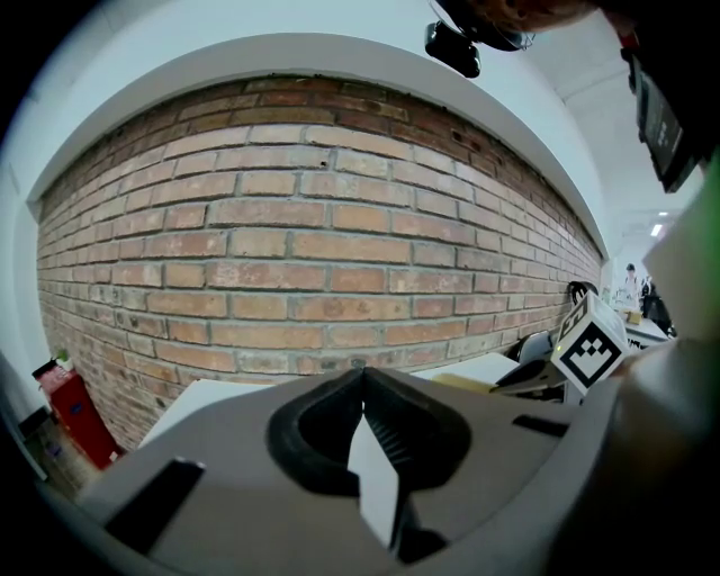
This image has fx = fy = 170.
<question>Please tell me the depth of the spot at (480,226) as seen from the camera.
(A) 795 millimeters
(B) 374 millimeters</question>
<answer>(B)</answer>
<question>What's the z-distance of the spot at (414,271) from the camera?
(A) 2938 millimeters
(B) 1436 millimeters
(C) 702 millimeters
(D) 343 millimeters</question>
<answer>(D)</answer>
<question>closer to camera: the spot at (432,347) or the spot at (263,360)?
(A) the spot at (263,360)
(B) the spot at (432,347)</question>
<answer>(A)</answer>
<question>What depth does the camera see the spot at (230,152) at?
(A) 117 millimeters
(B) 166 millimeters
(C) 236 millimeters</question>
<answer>(C)</answer>
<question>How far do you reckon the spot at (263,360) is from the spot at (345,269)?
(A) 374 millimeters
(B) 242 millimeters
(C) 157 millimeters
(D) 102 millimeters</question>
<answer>(B)</answer>
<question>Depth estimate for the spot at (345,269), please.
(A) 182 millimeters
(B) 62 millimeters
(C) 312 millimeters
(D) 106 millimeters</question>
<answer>(C)</answer>
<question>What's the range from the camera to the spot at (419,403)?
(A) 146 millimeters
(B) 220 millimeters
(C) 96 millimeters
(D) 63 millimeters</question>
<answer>(D)</answer>
